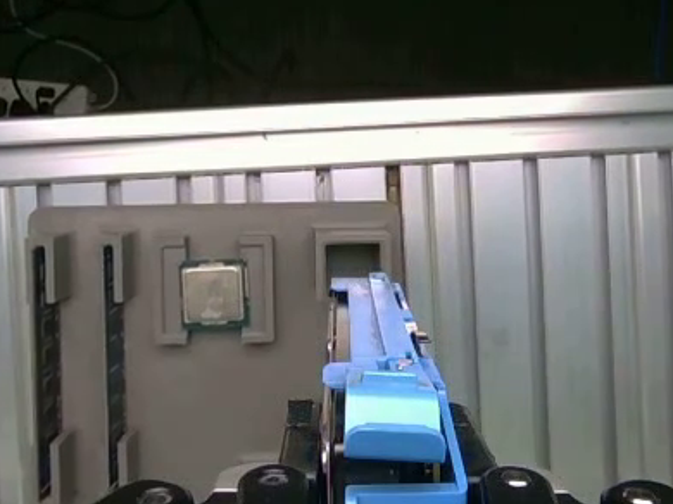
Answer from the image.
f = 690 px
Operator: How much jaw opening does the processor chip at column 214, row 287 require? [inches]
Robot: Best guess: 1.4 in.
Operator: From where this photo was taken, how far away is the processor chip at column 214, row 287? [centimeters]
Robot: Approximately 37.0 cm.
